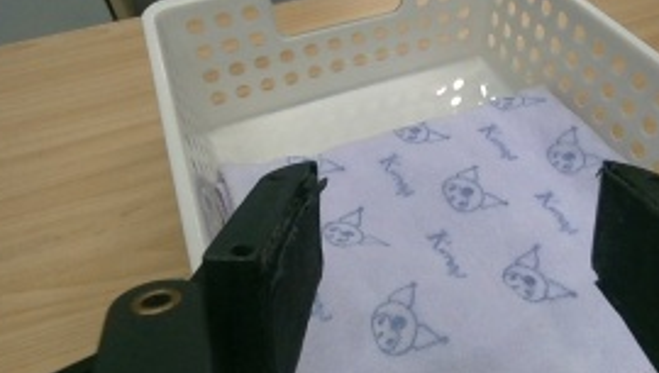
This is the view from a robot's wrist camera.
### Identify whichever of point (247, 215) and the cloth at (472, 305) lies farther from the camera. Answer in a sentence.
Of point (247, 215) and the cloth at (472, 305), the one farther from the camera is the cloth at (472, 305).

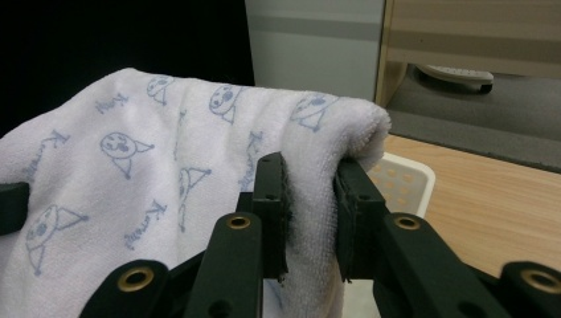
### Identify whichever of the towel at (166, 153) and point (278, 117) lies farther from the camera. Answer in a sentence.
Of the towel at (166, 153) and point (278, 117), the one farther from the camera is the towel at (166, 153).

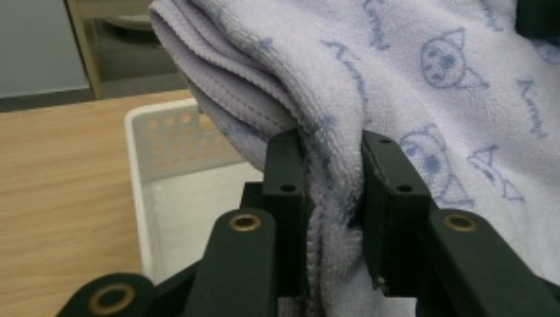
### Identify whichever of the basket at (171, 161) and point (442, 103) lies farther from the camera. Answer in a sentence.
Of the basket at (171, 161) and point (442, 103), the one farther from the camera is the basket at (171, 161).

